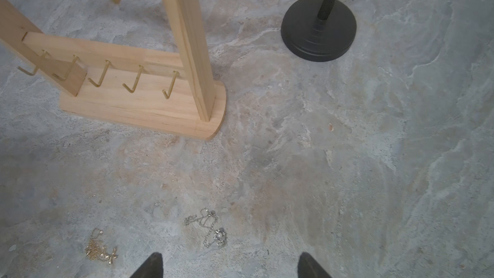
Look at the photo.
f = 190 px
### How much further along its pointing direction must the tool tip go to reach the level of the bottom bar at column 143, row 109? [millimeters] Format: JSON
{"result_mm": 211}

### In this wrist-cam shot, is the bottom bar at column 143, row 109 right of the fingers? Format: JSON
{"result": false}

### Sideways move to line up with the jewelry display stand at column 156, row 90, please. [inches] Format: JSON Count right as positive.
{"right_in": -4.4}

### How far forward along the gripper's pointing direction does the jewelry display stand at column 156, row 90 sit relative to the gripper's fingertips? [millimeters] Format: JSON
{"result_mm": 230}

